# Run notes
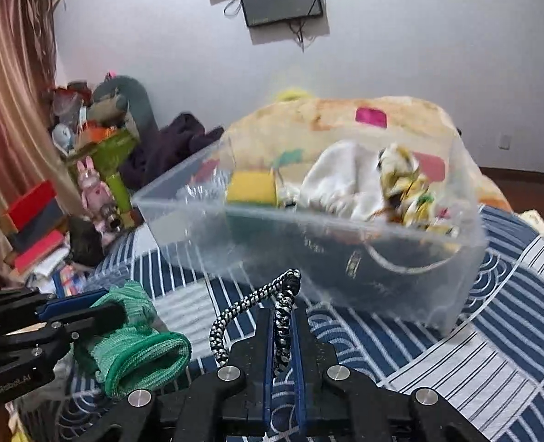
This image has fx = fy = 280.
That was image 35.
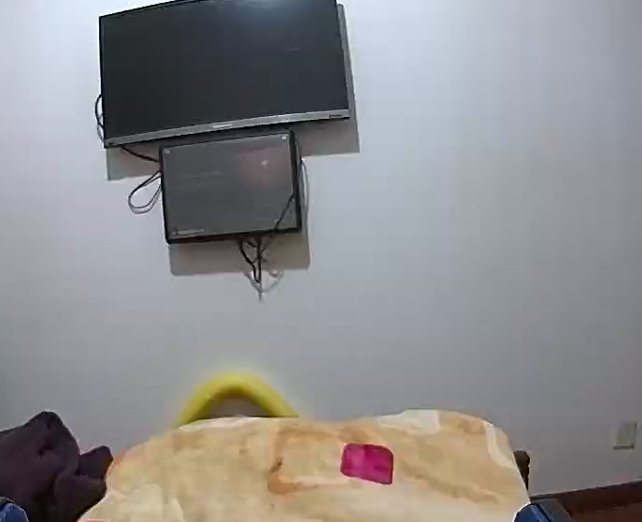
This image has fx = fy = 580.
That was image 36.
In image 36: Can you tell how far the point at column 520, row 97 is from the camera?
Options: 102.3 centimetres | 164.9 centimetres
164.9 centimetres
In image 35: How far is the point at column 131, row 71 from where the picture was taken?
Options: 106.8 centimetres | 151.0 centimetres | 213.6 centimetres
151.0 centimetres
